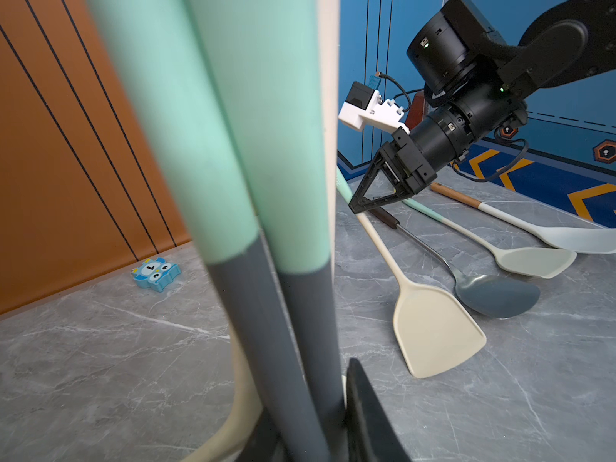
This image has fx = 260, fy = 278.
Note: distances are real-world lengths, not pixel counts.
The point at (x=543, y=313) is how far from the point at (x=470, y=420)?

around 0.203 m

The point at (x=381, y=349) is how far from the point at (x=94, y=255)?

around 0.534 m

The point at (x=360, y=258) is how far from the point at (x=561, y=238)?

around 0.373 m

Relative to the camera, is the point at (x=470, y=420) nearer than the point at (x=561, y=238)?

yes

the depth at the point at (x=543, y=313)?

around 0.357 m

How far is the point at (x=360, y=258) from where the picture was taken?

around 0.476 m

